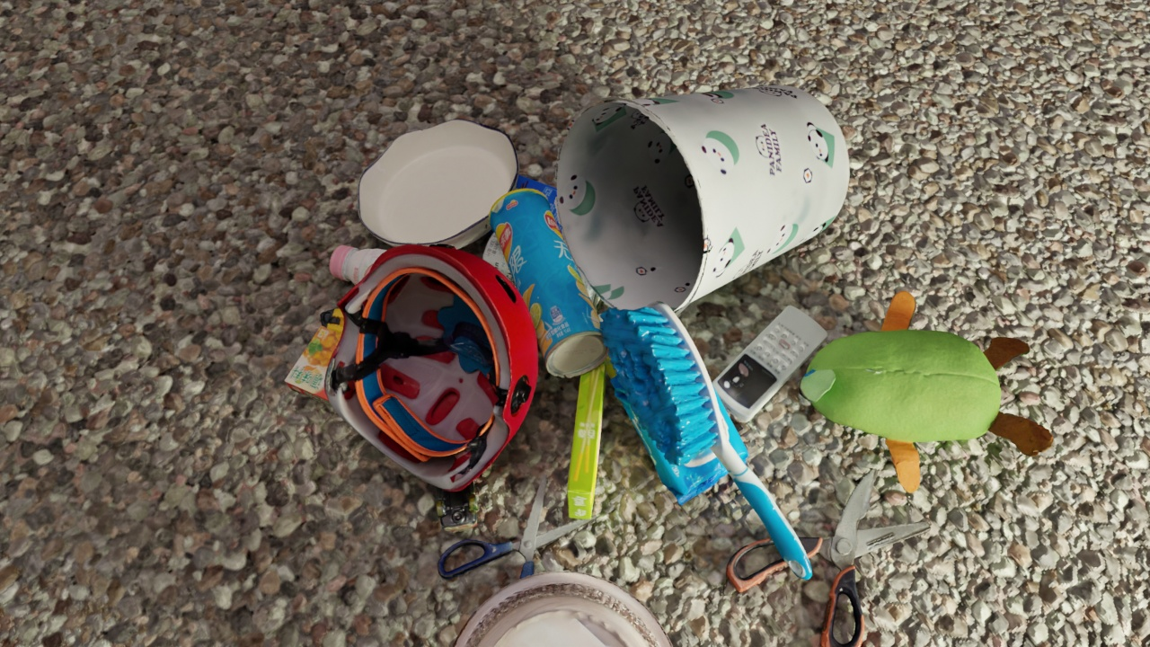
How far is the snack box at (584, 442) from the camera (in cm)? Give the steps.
Edge pixels: (593, 370), (578, 519)
Physical size across the view ≈ 15.5 cm
Size in pixels = √((593 − 578)² + (519 − 370)²) = 150 px
Focal length ≈ 820 px
Depth = focal length × physical size / size in pixels = 820 × 15.5 / 150 = 84.7 cm
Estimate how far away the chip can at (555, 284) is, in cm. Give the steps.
Edge pixels: (512, 189), (586, 373)
Physical size across the view ≈ 20.8 cm
Size in pixels = √((586 − 512)² + (373 − 189)²) = 198 px
Depth = focal length × physical size / size in pixels = 820 × 20.8 / 198 = 86.1 cm
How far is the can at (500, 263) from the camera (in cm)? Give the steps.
Edge pixels: (484, 247), (600, 312)
Physical size across the view ≈ 15.5 cm
Size in pixels = √((600 − 484)² + (312 − 247)²) = 133 px
Depth = focal length × physical size / size in pixels = 820 × 15.5 / 133 = 95.6 cm
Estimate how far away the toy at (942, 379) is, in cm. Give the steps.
Edge pixels: (892, 298), (1052, 443)
Physical size across the view ≈ 22.9 cm
Size in pixels = √((1052 − 892)² + (443 − 298)²) = 216 px
Depth = focal length × physical size / size in pixels = 820 × 22.9 / 216 = 86.9 cm
